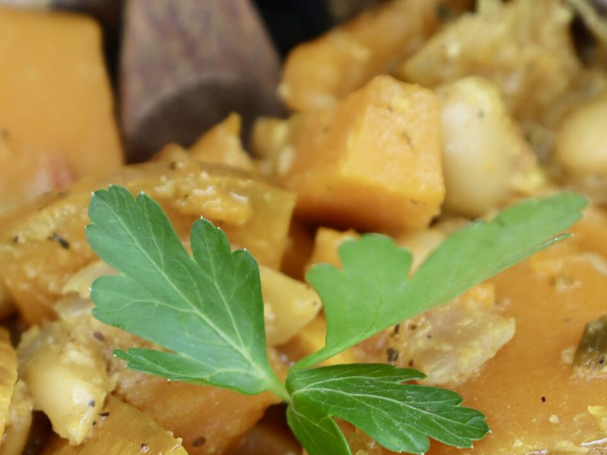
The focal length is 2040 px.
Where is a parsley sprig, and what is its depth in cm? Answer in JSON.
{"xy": [353, 307], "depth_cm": 23.8}
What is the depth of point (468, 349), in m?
0.243
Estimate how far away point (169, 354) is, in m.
0.238
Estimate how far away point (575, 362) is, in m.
0.237
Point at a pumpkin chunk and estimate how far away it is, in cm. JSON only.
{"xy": [549, 434], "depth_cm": 23.1}
